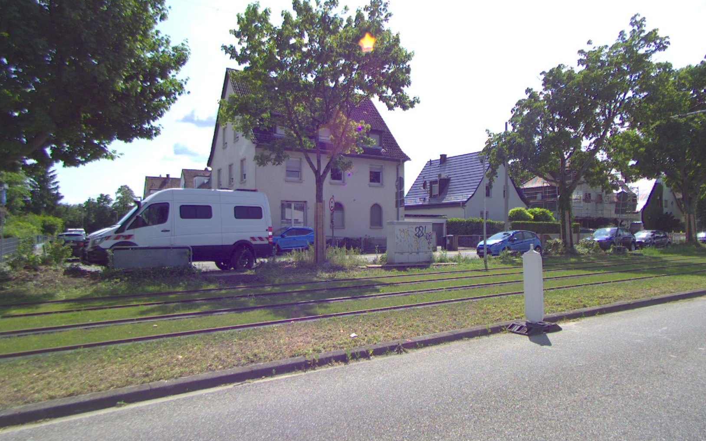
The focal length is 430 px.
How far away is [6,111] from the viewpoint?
9902mm

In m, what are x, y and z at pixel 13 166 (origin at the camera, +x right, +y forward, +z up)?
(-9.70, 11.83, 1.47)

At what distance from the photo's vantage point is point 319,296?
1019 centimetres

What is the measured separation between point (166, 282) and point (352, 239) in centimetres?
1615

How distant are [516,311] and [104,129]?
11.7m

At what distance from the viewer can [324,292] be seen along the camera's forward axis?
35.4 feet

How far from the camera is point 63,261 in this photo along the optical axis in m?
12.3

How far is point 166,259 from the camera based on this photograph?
12167mm

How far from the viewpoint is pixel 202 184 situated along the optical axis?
191 feet

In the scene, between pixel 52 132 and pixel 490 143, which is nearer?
pixel 52 132

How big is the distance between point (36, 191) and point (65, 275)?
76.3m

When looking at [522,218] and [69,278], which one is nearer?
[69,278]

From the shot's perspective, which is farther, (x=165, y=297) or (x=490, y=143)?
(x=490, y=143)

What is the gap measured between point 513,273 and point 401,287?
4.99 metres

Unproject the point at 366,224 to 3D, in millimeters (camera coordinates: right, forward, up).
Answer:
(955, 31216, -290)

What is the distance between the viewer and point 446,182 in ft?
146

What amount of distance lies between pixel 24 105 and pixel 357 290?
930 centimetres

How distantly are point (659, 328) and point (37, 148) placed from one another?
47.9 ft

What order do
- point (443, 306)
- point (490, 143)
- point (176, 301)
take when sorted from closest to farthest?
1. point (443, 306)
2. point (176, 301)
3. point (490, 143)

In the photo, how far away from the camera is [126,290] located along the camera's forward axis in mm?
10740

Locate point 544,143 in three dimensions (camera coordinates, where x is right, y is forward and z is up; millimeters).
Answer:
(9676, 22060, 3746)

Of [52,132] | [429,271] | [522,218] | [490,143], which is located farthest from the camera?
[522,218]

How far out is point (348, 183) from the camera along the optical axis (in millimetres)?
30411
